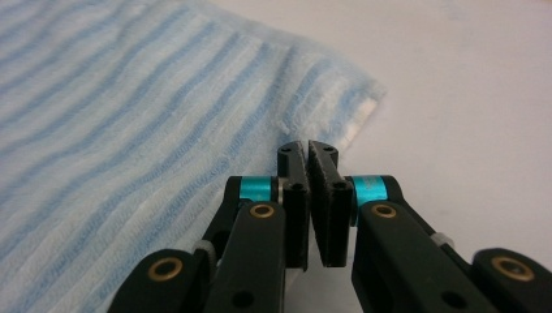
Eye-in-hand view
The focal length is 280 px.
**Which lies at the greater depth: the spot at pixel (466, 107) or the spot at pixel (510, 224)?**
The spot at pixel (466, 107)

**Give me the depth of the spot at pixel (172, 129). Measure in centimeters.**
About 12.5 centimeters

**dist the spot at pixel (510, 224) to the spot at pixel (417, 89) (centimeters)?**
About 7.0 centimeters

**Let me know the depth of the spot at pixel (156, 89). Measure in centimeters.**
About 13.6 centimeters

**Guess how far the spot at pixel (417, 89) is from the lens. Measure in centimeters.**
About 13.8 centimeters

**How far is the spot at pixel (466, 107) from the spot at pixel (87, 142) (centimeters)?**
About 17.3 centimeters

